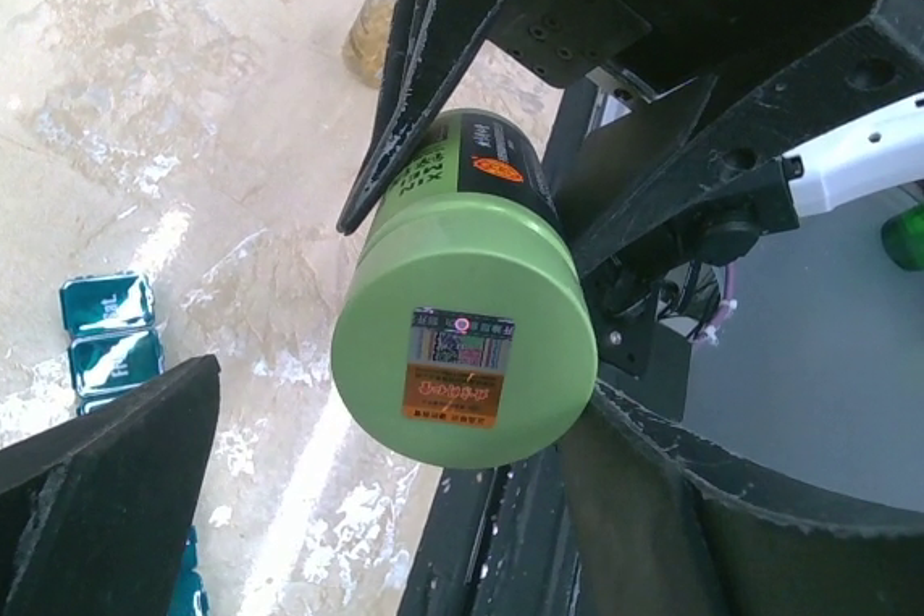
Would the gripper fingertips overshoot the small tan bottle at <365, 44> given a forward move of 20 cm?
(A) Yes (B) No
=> B
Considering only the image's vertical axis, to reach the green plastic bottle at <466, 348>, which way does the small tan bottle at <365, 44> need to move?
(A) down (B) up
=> A
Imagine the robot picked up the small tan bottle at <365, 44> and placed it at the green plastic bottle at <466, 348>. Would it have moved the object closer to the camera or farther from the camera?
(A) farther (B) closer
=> B
